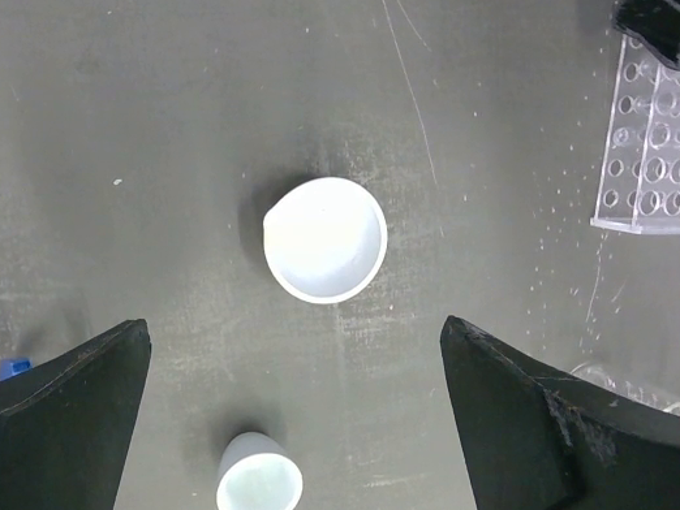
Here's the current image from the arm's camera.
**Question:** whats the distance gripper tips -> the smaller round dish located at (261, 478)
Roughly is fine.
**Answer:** About 16 cm straight-line.

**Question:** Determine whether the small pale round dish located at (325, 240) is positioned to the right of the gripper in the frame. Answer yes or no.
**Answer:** Yes

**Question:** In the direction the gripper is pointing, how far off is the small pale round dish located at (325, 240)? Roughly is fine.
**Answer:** 10 cm from the fingertips.

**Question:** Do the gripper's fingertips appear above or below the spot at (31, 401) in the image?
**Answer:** In the image, the gripper's fingertips are above the spot at (31, 401).

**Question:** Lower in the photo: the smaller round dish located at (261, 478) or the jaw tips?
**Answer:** In the photo, the smaller round dish located at (261, 478) appears lower than the jaw tips.

